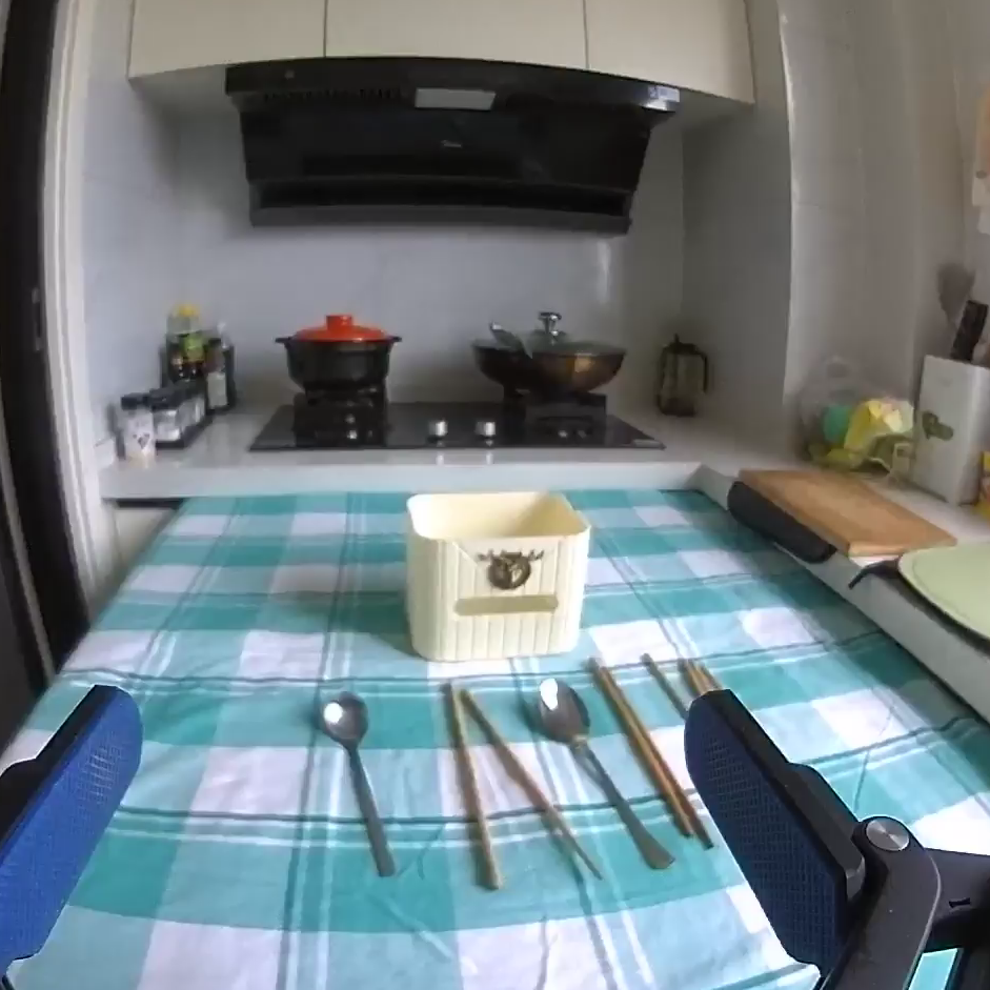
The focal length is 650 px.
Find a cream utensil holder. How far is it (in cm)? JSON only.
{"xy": [493, 564], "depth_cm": 56.8}
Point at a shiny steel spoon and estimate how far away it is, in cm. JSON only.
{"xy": [341, 715], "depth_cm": 49.7}
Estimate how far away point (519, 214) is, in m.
1.37
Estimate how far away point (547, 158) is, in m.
1.26
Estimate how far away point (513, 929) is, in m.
0.32
